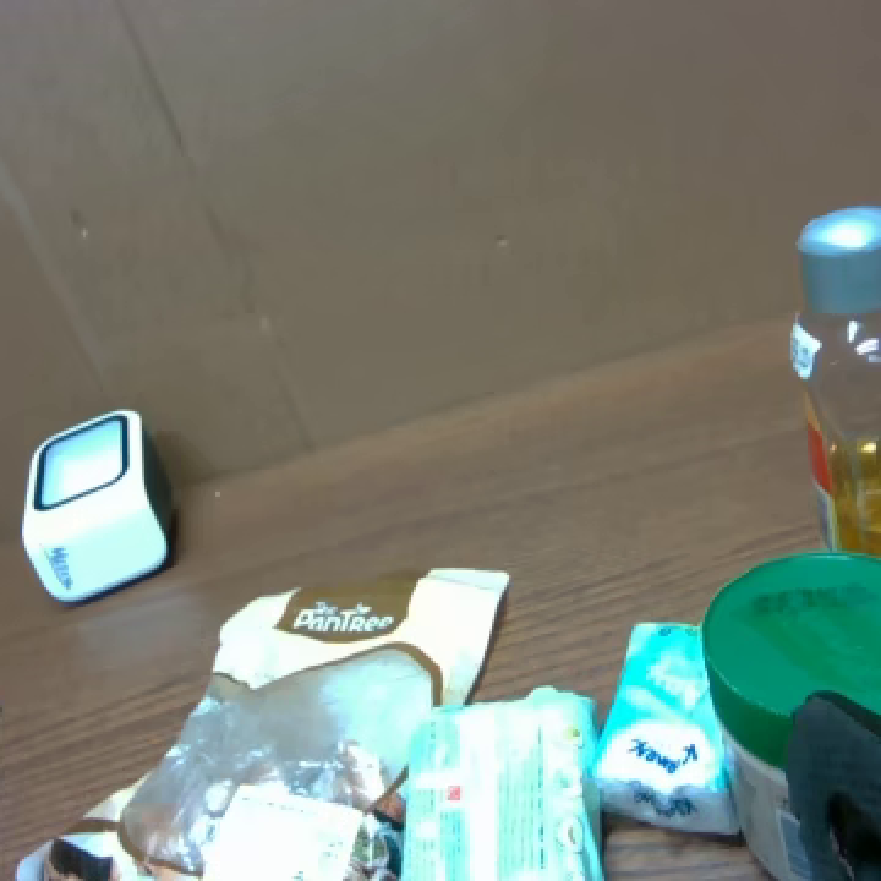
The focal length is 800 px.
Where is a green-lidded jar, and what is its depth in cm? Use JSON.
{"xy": [833, 622], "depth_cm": 21.4}
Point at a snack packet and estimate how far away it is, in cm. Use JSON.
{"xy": [265, 803], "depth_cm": 28.9}
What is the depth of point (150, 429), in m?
0.67
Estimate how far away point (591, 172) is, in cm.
55.4
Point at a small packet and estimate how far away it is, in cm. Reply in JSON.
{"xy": [664, 750], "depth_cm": 26.3}
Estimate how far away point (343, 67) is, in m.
0.54
